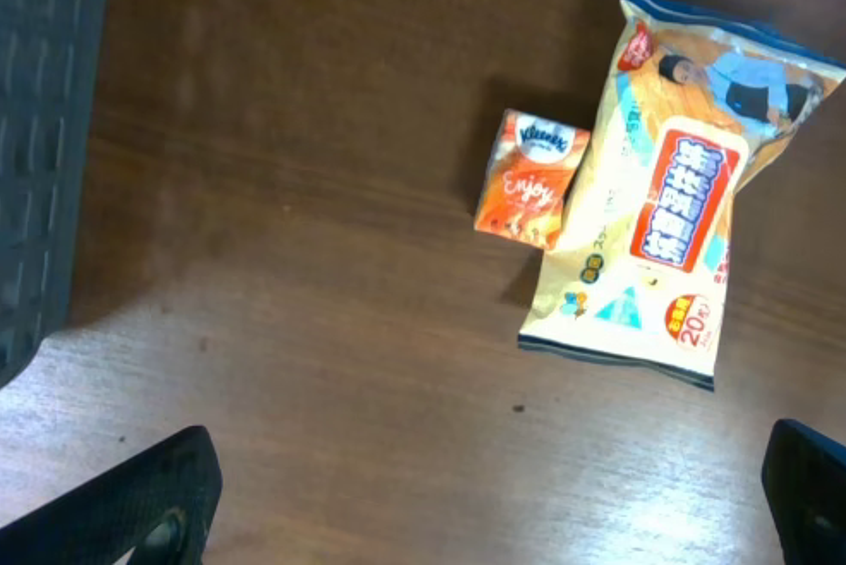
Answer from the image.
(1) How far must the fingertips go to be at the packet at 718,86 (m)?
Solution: Looks like 0.275 m.
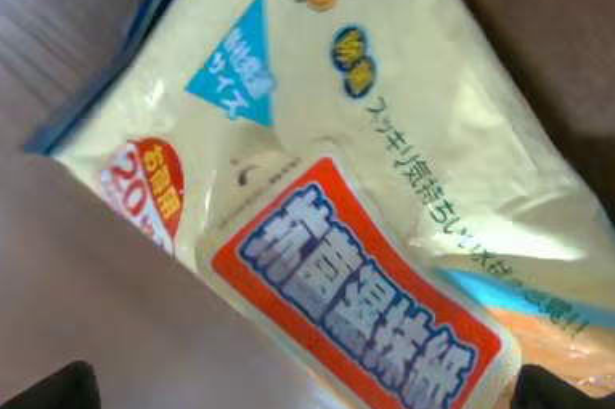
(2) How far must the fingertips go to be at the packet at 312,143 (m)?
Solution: Looks like 0.069 m.
